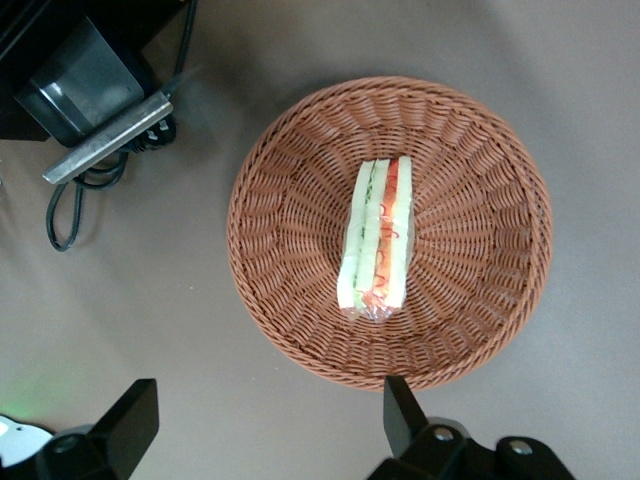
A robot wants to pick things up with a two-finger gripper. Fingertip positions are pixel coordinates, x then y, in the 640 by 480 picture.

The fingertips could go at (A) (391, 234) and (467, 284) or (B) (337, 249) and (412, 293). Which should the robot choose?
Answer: B

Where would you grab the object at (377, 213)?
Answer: [[328, 268], [419, 256]]

